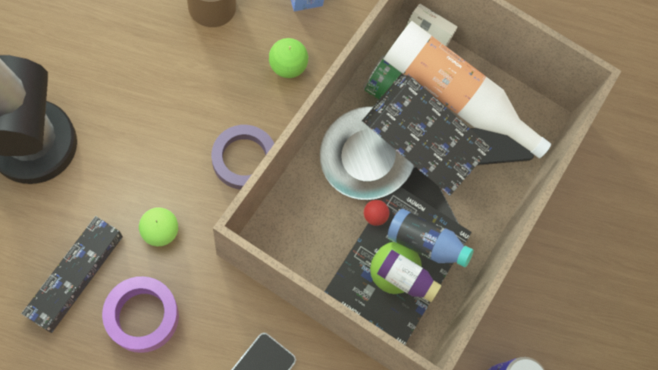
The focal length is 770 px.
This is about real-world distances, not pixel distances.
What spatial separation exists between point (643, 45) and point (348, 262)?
29.18 inches

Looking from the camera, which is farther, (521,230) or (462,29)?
(462,29)

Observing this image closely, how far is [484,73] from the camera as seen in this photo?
4.746 ft

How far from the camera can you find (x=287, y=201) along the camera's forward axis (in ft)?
4.352

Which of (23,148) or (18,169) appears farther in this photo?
(18,169)

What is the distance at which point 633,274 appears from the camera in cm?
135.5

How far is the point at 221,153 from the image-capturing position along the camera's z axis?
131.9cm

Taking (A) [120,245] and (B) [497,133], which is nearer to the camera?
(A) [120,245]

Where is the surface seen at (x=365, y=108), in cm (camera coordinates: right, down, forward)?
(6.4, -13.6, 136.1)

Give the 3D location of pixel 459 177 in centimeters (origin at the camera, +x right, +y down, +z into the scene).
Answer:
(21.5, -1.2, 127.1)

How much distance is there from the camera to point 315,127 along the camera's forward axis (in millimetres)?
1375

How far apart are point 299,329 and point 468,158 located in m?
0.395

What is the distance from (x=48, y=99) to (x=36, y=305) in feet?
1.211

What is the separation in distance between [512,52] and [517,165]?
204 millimetres

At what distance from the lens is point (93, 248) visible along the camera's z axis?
1.230 meters

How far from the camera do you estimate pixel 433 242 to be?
1176mm

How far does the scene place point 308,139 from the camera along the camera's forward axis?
53.82 inches

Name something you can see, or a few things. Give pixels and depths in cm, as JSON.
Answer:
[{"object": "bottle", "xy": [408, 276], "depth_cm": 115.3}, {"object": "box", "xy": [73, 274], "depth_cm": 121.4}]
